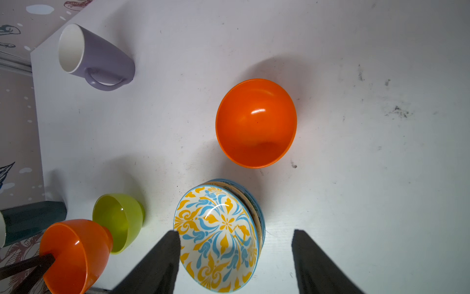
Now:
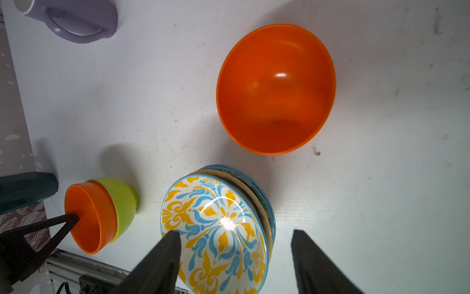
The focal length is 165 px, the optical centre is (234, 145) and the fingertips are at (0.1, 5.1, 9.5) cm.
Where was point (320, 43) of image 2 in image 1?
[284, 91]
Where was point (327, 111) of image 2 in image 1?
[293, 133]
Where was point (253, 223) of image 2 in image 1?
[247, 224]
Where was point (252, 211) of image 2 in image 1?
[246, 213]
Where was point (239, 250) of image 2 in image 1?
[237, 249]
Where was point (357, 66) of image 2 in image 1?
[314, 101]
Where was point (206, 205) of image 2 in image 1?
[209, 213]
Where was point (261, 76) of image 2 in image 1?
[247, 112]
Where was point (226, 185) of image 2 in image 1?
[226, 192]
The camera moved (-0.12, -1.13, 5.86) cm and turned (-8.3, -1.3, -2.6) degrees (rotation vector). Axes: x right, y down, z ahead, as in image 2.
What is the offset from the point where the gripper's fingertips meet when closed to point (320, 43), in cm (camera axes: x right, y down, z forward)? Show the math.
In image 1: (284, 91)
Lens distortion: small
With the camera's turn undone = (284, 91) rotated by (8.3, 1.3, 2.6) degrees = (294, 65)
Shift in x = 294 - 320 = -26 px
Pixels from centre = 294 - 234 = 60 px
Depth = (focal length · move right - pixels from centre · move ahead) / shift = (165 · (-0.12) - 60 · 5.86) / (-26) = (-19.8 - 351.6) / (-26) = -371.4 / (-26) = 14.3 cm
Right of the camera ≈ 7.4 cm
Down from the camera ≈ -8.2 cm
Offset = (right, down, depth) - fingertips = (7.4, -8.2, 14.3) - (0.1, 5.1, 9.5) = (7.3, -13.3, 4.8) cm
Between the fingers? no
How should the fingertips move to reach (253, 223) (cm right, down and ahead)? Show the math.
In image 1: (247, 224)
Lens distortion: small
With the camera's turn undone = (247, 224) rotated by (8.3, 1.3, 2.6) degrees = (247, 197)
Shift in y = 197 - 223 = -26 px
Pixels from centre = 197 - 145 = 52 px
Depth = (focal length · move down - pixels from centre · move ahead) / shift = (165 · (-1.13) - 52 · 5.86) / (-26) = (-186.45 - 304.72) / (-26) = -491.17 / (-26) = 18.9 cm
Right of the camera ≈ 2.1 cm
Down from the camera ≈ 8.3 cm
Offset = (right, down, depth) - fingertips = (2.1, 8.3, 18.9) - (0.1, 5.1, 9.5) = (2.0, 3.2, 9.4) cm
Between the fingers? no
